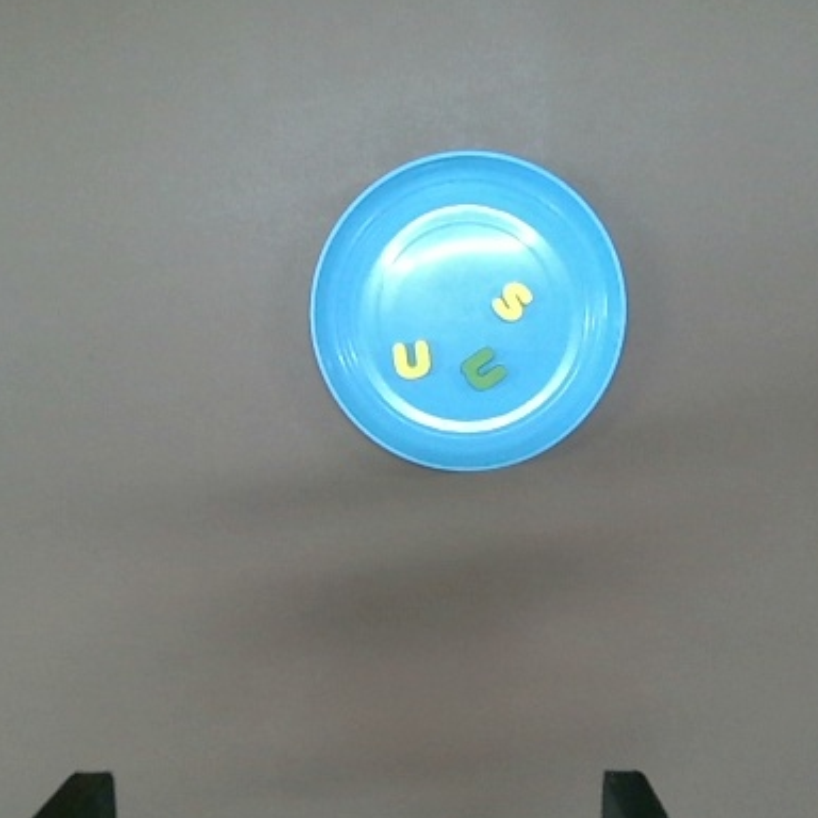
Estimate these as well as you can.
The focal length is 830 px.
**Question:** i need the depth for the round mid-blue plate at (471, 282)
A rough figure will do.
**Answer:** ~529 mm.

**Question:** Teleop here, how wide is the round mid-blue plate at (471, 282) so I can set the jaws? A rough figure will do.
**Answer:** ~196 mm.

